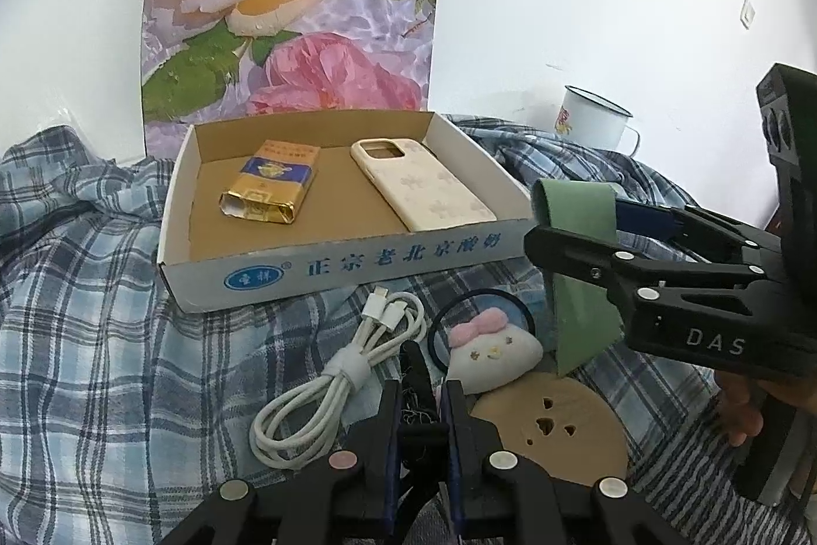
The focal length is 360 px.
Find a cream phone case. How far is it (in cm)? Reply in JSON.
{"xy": [423, 192], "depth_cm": 26.8}
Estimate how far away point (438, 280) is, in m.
0.225
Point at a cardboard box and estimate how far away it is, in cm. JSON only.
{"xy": [216, 260], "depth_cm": 14.8}
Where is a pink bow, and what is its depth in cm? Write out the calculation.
Location: (491, 321)
Edge pixels: (448, 342), (505, 313)
Size in the image = √((505 - 448)² + (342 - 313)²) = 64 px
Actual size ≈ 3.0 cm
Distance from the camera = focal length · actual size / size in the image = 360 · 3.0 / 64 = 16.9 cm
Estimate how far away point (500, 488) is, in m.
0.071
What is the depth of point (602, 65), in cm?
46.2
